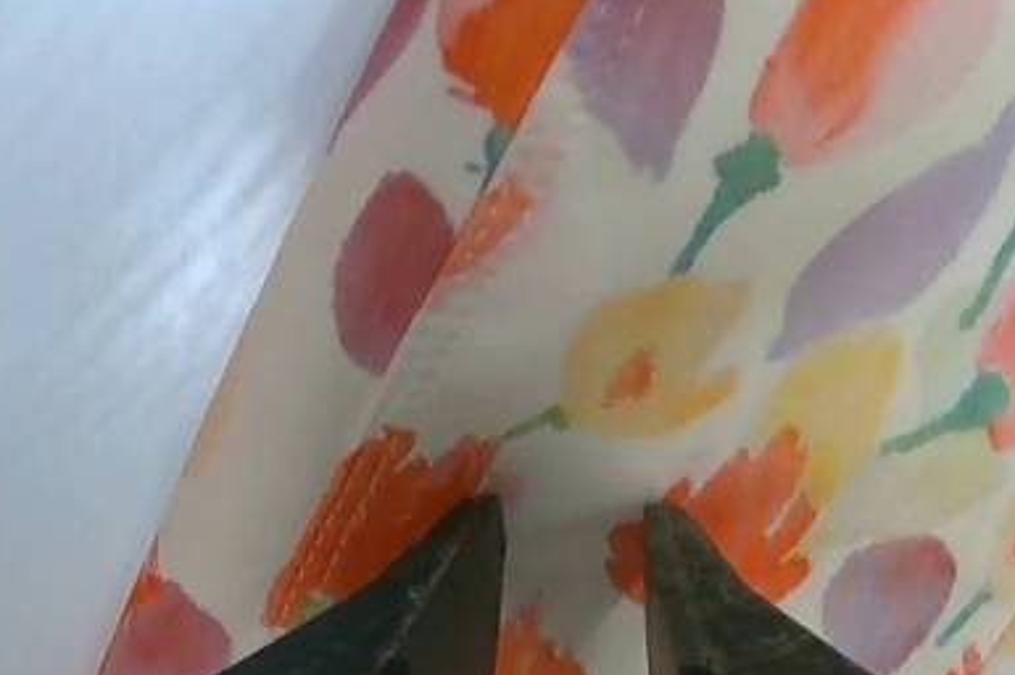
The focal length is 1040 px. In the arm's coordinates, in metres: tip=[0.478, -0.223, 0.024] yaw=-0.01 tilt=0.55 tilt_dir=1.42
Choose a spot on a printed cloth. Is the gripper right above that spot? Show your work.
Printed cloth: pixel (947, 156)
Where the gripper would land: (568, 520)
Gap right in the image ≈ 0.049 m
Gap up in the image ≈ 0.050 m
Image right, in the arm's axes = (cos(yaw), sin(yaw)) = (cos(-0.01), sin(-0.01)) = (1.000, -0.010)
Image up, in the arm's axes = (-sin(yaw), cos(yaw)) = (0.010, 1.000)
Move = gap right × image right + gap up × image up = 0.049 × (1.000, -0.010) + 0.050 × (0.010, 1.000) = (0.050, 0.050) m
Goal = tip + move = (0.478, -0.223) + (0.050, 0.050) = (0.528, -0.173) m
Length of the move = √(0.050² + 0.050²) = 0.071 m
Lined up (within 0.02 m)? 0.071 ≥ 0.02, so no
